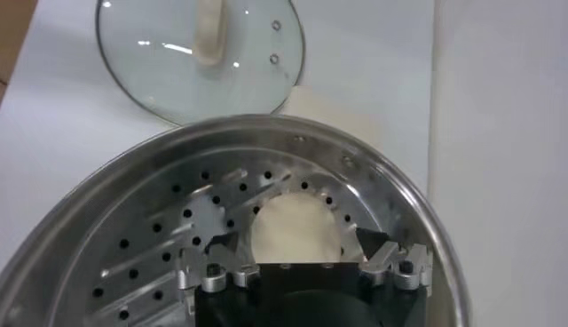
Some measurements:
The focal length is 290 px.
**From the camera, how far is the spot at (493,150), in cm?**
40.5 cm

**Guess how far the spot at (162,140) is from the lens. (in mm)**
209 mm

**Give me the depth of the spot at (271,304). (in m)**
0.134 m

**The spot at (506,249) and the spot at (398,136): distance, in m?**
0.227 m

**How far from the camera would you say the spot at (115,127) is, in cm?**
36.8 cm

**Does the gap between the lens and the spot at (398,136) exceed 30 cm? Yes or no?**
yes

